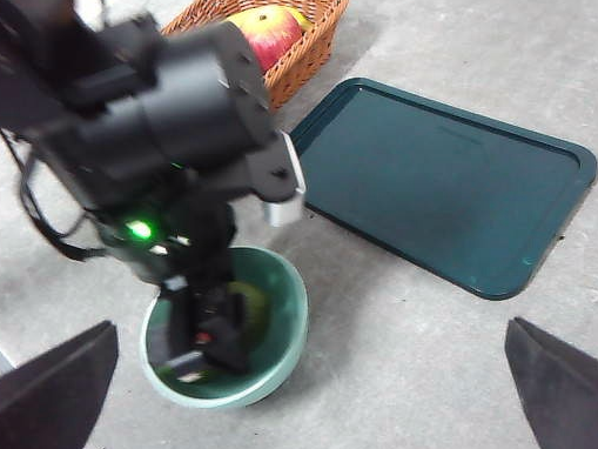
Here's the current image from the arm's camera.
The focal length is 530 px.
Input: How far would my fingertips travel in a straight line to get to the dark tray at pixel (468, 193) (millimetres)? Leave out the unit.
Output: 353
